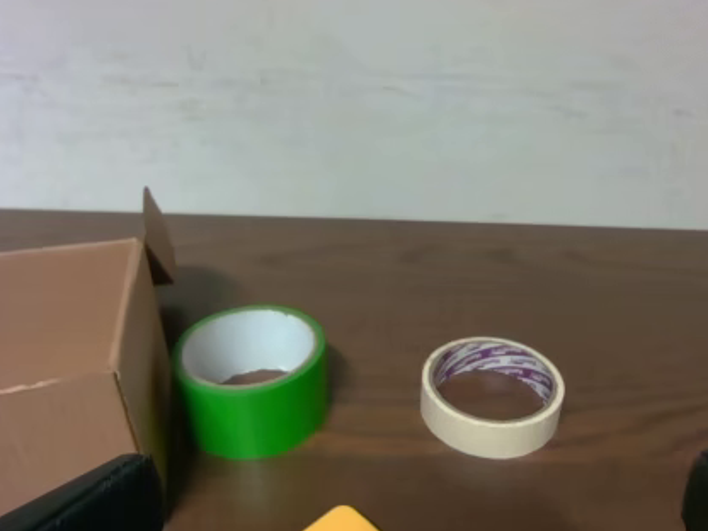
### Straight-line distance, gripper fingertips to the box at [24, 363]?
Close to 355 millimeters.

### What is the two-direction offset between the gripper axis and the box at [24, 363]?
It's 251 millimeters to the left and 114 millimeters down in the gripper's frame.

